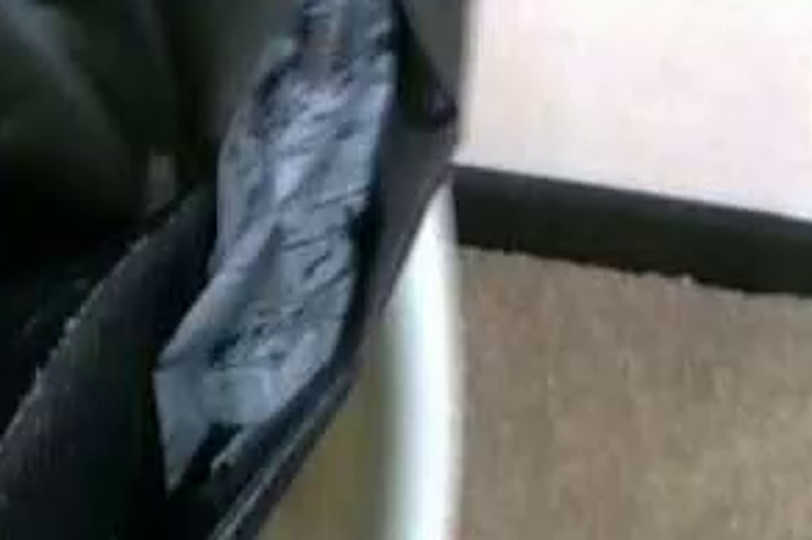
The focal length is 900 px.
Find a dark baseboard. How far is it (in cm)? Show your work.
Location: (521, 215)
Edge pixels: (741, 291), (753, 211)
Size in the image = √((753 - 741)² + (291 - 211)²) = 81 px
Real size ≈ 4.8 cm
Distance from the camera = focal length · real size / size in the image = 900 · 4.8 / 81 = 53.3 cm
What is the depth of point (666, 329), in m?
0.556
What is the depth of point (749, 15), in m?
0.428
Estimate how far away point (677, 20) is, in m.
0.436
